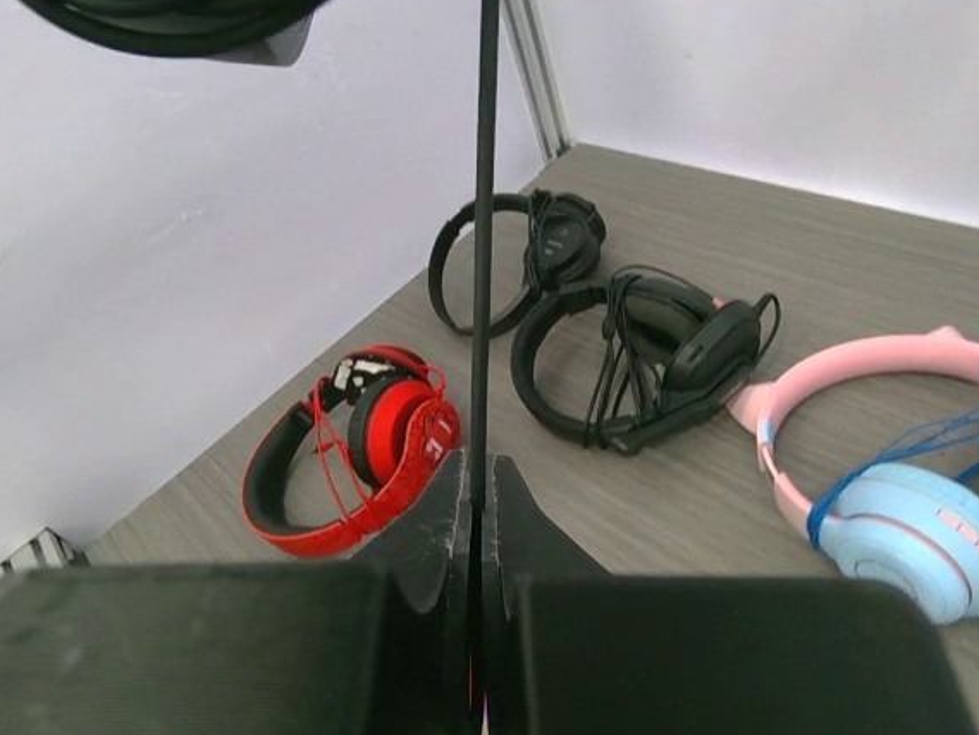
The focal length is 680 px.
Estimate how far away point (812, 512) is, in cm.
38.1
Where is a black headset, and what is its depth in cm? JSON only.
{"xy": [683, 350], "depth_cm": 46.8}
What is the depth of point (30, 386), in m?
0.596
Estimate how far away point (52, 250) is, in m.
0.565
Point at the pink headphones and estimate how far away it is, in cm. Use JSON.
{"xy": [905, 527], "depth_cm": 33.5}
